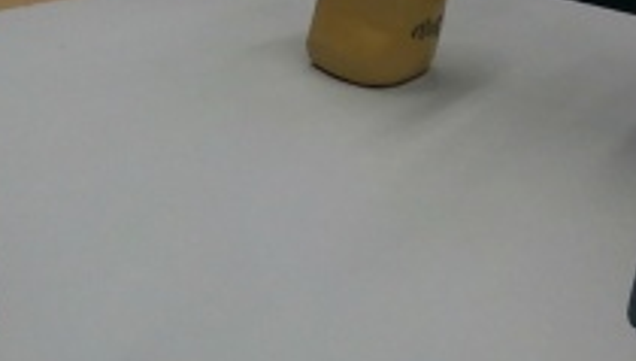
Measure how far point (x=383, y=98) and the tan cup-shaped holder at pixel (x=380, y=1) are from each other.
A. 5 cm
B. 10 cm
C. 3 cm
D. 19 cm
A
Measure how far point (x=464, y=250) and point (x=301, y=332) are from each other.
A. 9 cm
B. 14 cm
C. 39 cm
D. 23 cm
A
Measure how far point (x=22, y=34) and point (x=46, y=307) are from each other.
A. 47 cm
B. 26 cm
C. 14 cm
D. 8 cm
B
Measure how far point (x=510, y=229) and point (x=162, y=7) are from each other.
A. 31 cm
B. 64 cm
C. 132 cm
A
